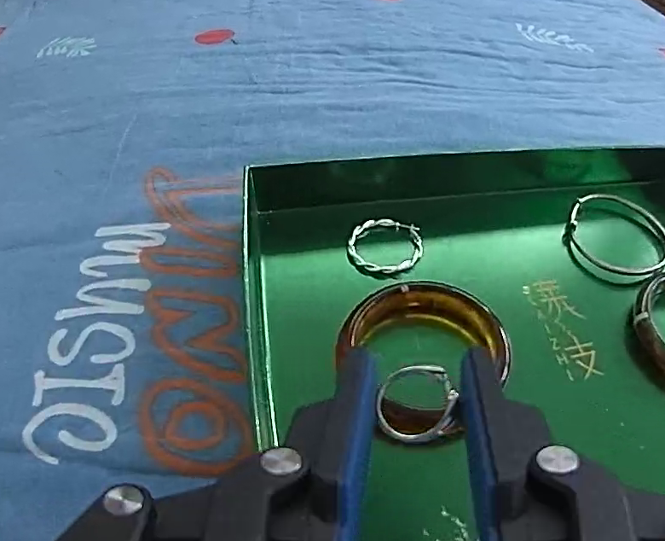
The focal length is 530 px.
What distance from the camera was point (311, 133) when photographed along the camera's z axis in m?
0.36

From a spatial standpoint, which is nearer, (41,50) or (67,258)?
(67,258)

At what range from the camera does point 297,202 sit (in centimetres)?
29.2

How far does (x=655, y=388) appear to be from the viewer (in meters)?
0.21

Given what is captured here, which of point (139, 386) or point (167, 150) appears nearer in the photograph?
point (139, 386)

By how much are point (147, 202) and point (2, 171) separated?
148 mm

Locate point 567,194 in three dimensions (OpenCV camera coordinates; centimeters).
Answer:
(14.8, -4.7, 30.6)

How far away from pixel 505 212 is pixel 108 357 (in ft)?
0.76

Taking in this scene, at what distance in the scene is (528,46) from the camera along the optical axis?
1.664 ft

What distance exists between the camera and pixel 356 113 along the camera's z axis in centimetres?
38.2

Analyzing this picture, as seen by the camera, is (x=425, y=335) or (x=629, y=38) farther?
(x=629, y=38)

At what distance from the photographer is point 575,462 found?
0.244ft

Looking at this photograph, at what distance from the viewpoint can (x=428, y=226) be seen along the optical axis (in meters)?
0.29

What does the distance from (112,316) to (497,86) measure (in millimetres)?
365

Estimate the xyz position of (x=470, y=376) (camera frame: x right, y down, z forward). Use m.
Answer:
(0.029, 0.023, 0.109)

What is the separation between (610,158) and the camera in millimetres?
297

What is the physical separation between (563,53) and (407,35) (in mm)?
175
